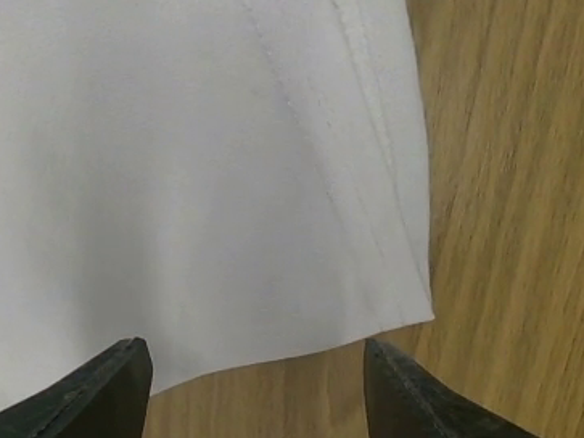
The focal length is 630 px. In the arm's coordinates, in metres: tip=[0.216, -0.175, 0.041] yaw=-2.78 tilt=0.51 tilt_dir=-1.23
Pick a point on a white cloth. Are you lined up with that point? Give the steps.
White cloth: pixel (76, 119)
Spot straight below the gripper: (257, 304)
Error right in the picture ≈ -0.043 m
Error up in the picture ≈ 0.050 m
Picture right, in the arm's axes = (cos(yaw), sin(yaw)) = (cos(-2.78), sin(-2.78)) = (-0.935, -0.354)
Picture up, in the arm's axes = (-sin(yaw), cos(yaw)) = (0.354, -0.935)
Move = error right * picture right + error up * picture up = -0.043 * (-0.935, -0.354) + 0.050 * (0.354, -0.935) = (0.058, -0.032) m
New position = tip + move = (0.216, -0.175) + (0.058, -0.032) = (0.274, -0.207) m
Distance to move = sqrt(0.058^2 + (-0.032)^2) = 0.066 m
Lined up (within 0.02 m)? 0.066 >= 0.02, so no
